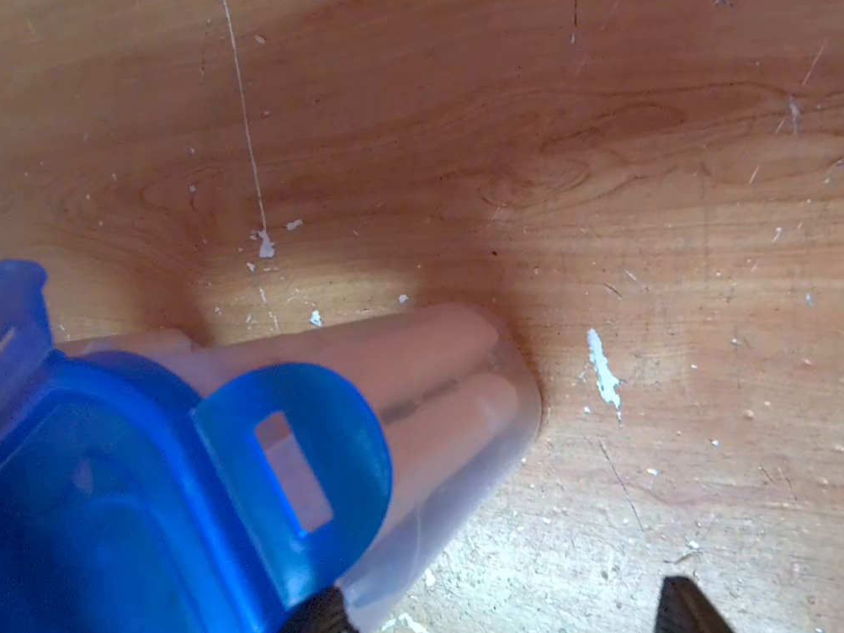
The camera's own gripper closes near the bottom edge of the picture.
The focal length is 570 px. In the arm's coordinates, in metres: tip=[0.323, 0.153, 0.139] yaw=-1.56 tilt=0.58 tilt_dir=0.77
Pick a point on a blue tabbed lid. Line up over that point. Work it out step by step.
Blue tabbed lid: at (148, 559)
Where the gripper would land: (647, 421)
Error right in the picture ≈ -0.073 m
Error up in the picture ≈ -0.001 m
Picture right, in the arm's axes = (cos(yaw), sin(yaw)) = (cos(-1.56), sin(-1.56)) = (0.011, -1.000)
Picture up, in the arm's axes = (-sin(yaw), cos(yaw)) = (1.000, 0.011)
Move = error right * picture right + error up * picture up = -0.073 * (0.011, -1.000) + (-0.001) * (1.000, 0.011) = (-0.002, 0.073) m
Target = tip + move = (0.323, 0.153) + (-0.002, 0.073) = (0.321, 0.226) m
Length of the move = sqrt((-0.002)^2 + 0.073^2) = 0.073 m
Lined up before moving (within 0.02 m)? 0.073 >= 0.02, so no
